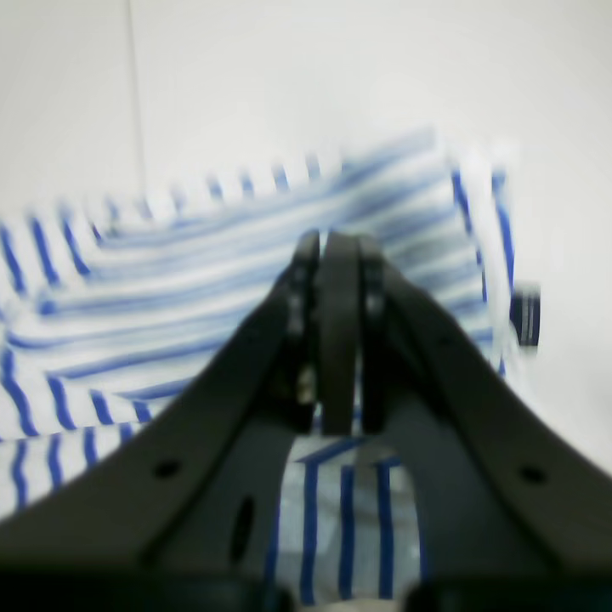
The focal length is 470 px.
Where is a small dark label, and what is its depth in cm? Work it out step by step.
Pixel: (524, 317)
Edges: (525, 284), (525, 347)
Span in pixels = 347 - 284 = 63 px
Actual span: about 3.1 cm
Depth = focal length * actual span / span in pixels = 470 * 3.1 / 63 = 23.1 cm
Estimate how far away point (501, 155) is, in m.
0.239
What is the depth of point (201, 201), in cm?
24.4
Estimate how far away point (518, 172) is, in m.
0.237
